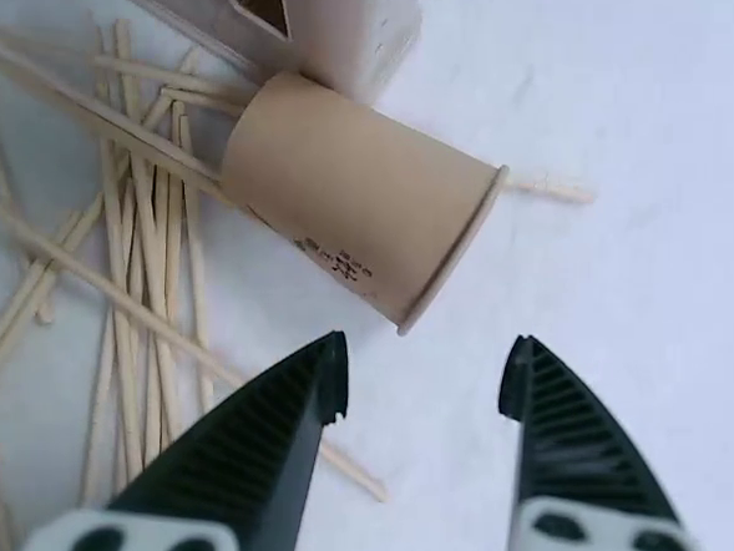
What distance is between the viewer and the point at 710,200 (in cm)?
26.1

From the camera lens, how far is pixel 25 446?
23.4 centimetres

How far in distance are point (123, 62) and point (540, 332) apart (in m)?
0.219

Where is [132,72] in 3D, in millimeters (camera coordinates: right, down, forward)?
(-102, -88, 251)

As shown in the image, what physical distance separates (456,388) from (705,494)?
123 millimetres

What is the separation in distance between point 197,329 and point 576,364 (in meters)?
0.168

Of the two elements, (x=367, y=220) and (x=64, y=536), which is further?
(x=367, y=220)

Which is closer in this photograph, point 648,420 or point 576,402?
point 576,402

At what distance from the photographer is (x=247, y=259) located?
247 millimetres

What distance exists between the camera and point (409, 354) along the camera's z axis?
24.6cm

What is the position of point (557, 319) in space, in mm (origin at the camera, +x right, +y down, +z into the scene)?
(86, 20, 252)

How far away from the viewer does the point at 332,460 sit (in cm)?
23.8

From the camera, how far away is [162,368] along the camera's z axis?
238 mm

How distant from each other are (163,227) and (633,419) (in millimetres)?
224

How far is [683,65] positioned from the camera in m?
0.267

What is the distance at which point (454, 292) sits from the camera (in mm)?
250

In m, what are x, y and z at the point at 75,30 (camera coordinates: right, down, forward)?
(-0.128, -0.108, 0.253)

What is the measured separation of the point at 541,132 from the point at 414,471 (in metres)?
0.164

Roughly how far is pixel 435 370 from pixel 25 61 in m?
0.224

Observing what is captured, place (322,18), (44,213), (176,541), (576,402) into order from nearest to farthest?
(176,541) → (576,402) → (322,18) → (44,213)

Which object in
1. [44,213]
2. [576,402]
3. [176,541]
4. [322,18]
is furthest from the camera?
[44,213]

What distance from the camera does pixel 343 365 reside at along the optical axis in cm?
13.5

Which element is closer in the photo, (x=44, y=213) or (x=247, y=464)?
(x=247, y=464)
